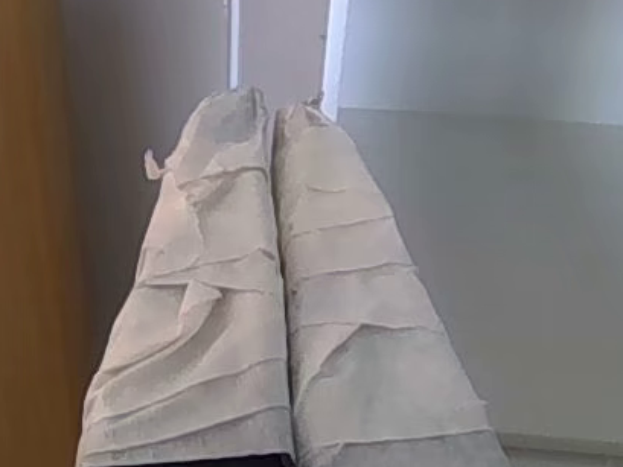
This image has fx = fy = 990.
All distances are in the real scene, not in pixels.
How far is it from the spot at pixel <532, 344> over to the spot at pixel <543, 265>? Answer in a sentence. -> The 3D distance between the spot at pixel <532, 344> and the spot at pixel <543, 265> comes to 10.9 cm.
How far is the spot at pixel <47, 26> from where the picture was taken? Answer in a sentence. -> The distance from the camera to the spot at pixel <47, 26> is 38.0 cm.
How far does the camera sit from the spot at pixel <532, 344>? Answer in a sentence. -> From where the picture was taken, the spot at pixel <532, 344> is about 97.9 cm away.
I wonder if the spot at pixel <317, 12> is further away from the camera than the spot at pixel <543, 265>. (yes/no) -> No
